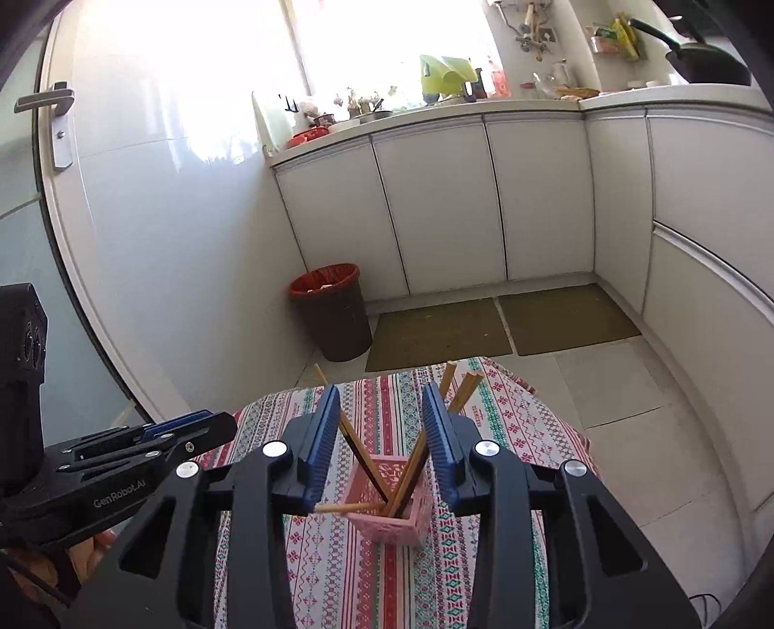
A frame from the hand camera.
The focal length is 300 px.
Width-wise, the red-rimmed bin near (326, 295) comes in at 0.223m.
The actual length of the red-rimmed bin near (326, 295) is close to 0.367m.
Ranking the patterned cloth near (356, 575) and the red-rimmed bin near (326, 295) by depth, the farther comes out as the red-rimmed bin.
